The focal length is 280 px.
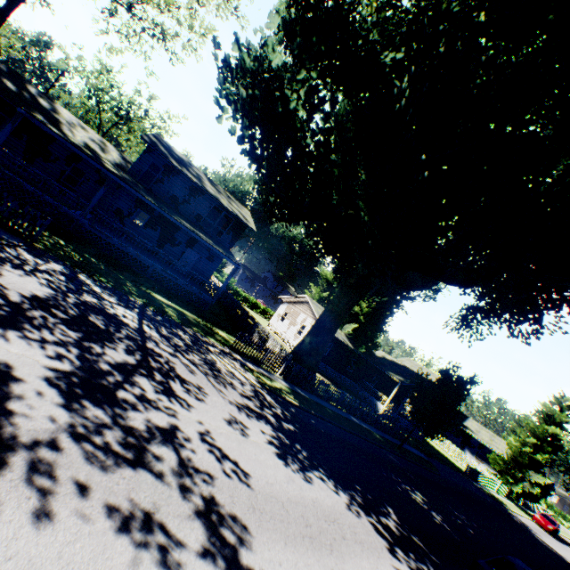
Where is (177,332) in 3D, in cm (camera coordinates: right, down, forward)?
(-495, 220, 1314)

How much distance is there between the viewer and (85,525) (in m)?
3.77

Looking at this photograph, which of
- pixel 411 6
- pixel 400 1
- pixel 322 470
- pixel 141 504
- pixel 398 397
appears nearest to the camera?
pixel 141 504

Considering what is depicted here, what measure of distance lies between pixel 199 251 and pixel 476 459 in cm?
5176

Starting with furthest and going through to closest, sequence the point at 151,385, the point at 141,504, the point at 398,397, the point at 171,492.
the point at 398,397 > the point at 151,385 > the point at 171,492 > the point at 141,504

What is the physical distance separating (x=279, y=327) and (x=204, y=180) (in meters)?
20.5

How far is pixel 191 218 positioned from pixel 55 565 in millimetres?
24135

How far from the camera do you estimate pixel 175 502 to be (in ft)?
16.3

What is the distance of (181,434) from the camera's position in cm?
677

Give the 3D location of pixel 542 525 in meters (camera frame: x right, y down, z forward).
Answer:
(29.43, 27.40, 32.53)

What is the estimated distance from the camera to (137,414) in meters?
6.42

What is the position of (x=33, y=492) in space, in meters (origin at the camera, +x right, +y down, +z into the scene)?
(-3.29, 2.72, 3.73)

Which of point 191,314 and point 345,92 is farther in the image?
point 191,314

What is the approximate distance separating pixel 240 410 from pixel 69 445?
6.03 m

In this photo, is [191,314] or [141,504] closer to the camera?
[141,504]

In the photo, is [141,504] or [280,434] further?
[280,434]

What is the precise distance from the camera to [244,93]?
1208cm

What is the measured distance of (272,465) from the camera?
8.06 m

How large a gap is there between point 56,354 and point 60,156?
2064 cm

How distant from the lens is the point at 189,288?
2136 cm

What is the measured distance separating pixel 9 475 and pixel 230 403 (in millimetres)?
6734

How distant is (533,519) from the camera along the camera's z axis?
33.7m

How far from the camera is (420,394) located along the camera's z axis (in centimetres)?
2100
